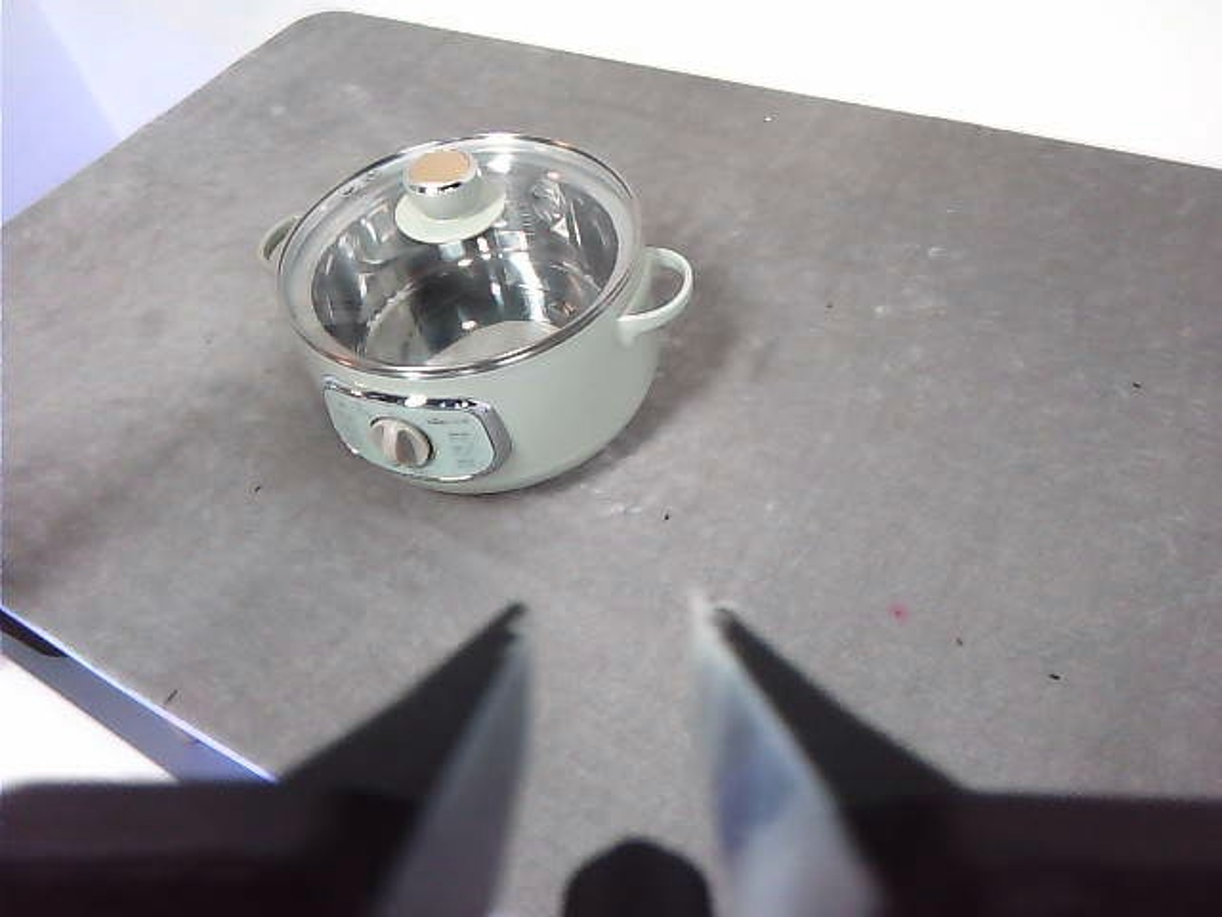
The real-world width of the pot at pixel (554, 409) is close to 21.9 cm.
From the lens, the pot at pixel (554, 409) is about 52.7 cm away.
